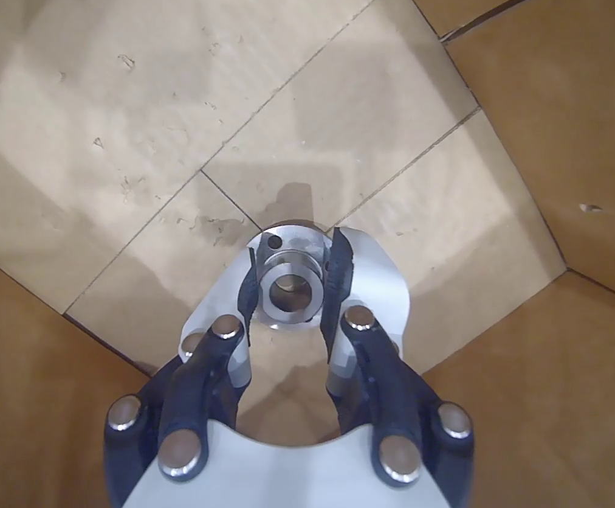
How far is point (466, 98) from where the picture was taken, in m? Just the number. 0.123
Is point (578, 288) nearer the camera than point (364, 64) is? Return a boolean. false
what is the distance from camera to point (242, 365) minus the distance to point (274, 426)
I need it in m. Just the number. -0.103
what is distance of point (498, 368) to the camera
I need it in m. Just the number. 0.150
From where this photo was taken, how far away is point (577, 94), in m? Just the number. 0.081
